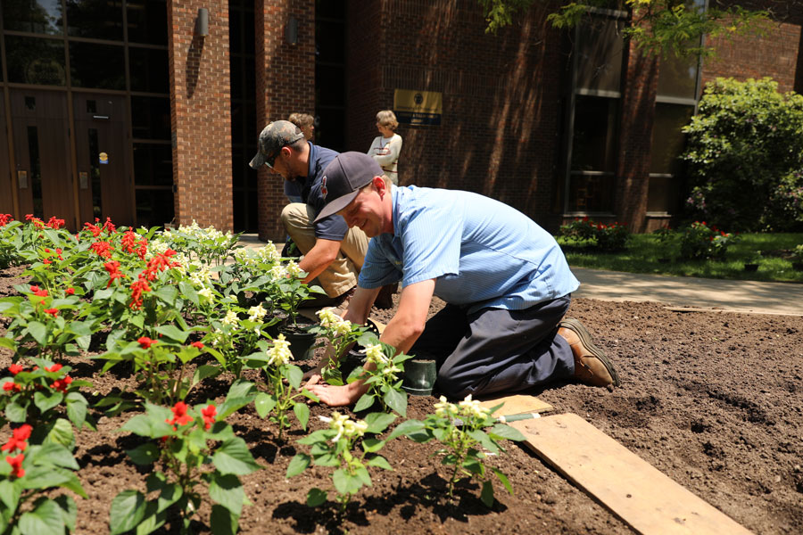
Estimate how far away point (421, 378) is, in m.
2.82
